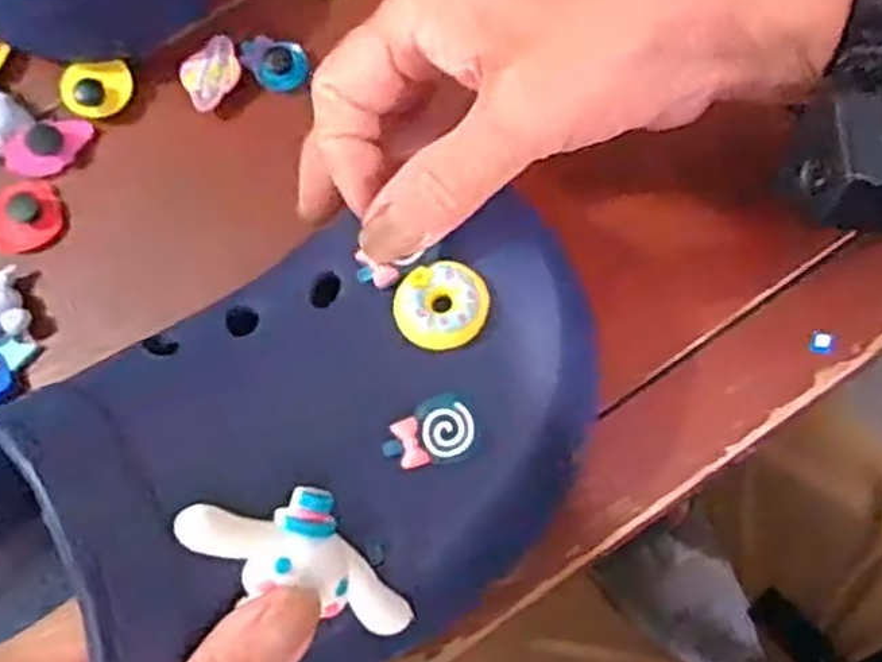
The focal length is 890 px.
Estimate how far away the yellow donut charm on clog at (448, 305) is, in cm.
23.7
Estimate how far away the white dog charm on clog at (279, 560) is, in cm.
21.6
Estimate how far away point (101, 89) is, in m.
0.315
